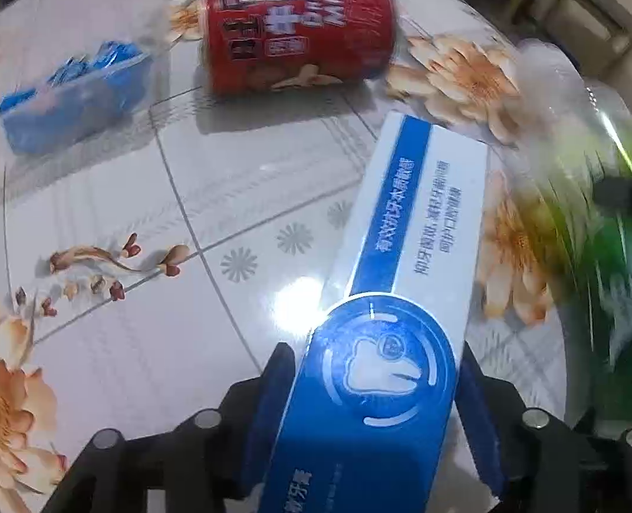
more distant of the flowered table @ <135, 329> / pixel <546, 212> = pixel <546, 212>
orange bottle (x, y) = not in this picture
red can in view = yes
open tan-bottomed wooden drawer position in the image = no open tan-bottomed wooden drawer visible
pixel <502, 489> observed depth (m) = 0.06
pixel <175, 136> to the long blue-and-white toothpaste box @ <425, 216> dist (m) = 0.13
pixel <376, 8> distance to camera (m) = 0.14
